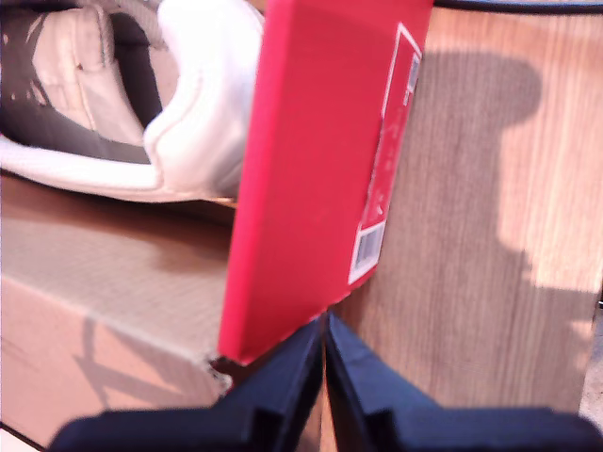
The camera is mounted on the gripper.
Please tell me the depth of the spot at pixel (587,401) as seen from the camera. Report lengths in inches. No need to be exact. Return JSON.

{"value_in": 6}

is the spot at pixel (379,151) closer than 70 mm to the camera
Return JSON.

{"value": false}

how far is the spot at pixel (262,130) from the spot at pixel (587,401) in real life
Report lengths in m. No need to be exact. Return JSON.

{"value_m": 0.16}

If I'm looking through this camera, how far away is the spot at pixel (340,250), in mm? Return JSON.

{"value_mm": 128}

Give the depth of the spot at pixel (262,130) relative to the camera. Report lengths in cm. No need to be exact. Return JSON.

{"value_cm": 8}

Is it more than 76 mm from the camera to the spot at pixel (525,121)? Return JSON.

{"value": true}

